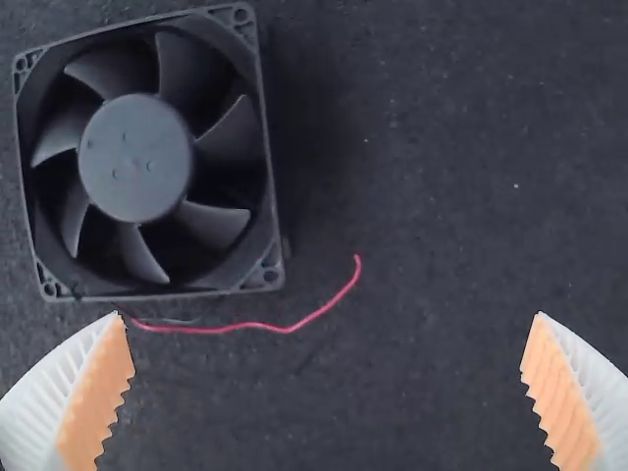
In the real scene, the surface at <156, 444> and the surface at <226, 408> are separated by 4.2cm, point to point.
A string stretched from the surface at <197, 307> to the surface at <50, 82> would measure 10.6cm.
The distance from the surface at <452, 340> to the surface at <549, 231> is 5.9cm.
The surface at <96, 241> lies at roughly 17.6cm from the camera.
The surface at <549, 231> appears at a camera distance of 19.9cm.
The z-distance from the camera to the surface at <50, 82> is 16.1cm.
